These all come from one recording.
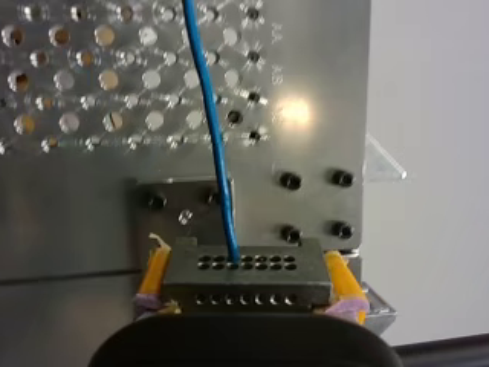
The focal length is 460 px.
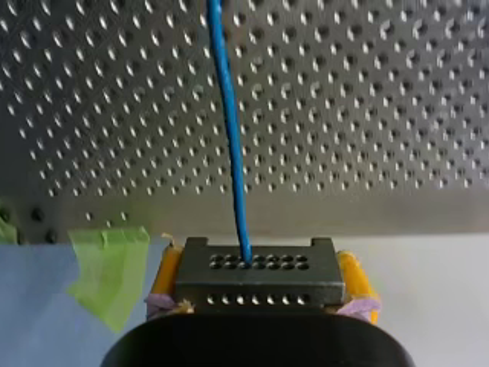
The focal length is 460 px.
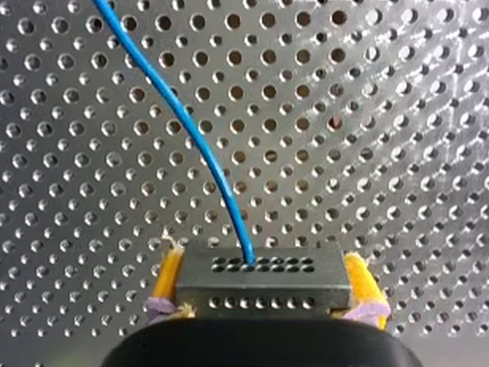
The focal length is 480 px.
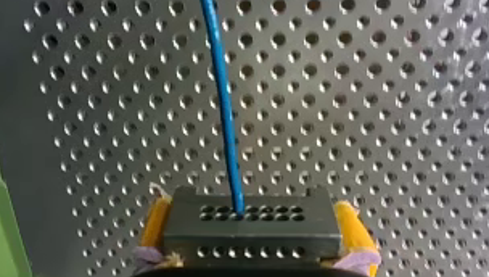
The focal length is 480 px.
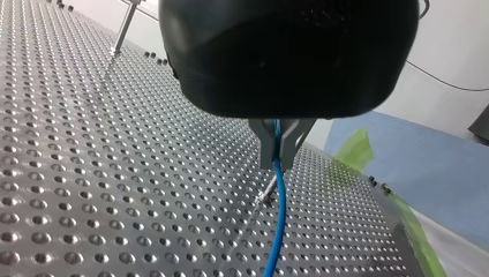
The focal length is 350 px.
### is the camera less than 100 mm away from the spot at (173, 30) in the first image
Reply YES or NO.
NO

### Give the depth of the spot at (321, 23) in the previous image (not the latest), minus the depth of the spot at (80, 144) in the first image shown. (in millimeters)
67

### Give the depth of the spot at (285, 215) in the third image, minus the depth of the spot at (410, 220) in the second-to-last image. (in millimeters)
-48

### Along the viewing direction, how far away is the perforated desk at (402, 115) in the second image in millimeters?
330

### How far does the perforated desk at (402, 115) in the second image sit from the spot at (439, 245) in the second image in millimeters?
459

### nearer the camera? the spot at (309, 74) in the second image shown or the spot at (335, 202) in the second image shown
spot at (309, 74) in the second image shown

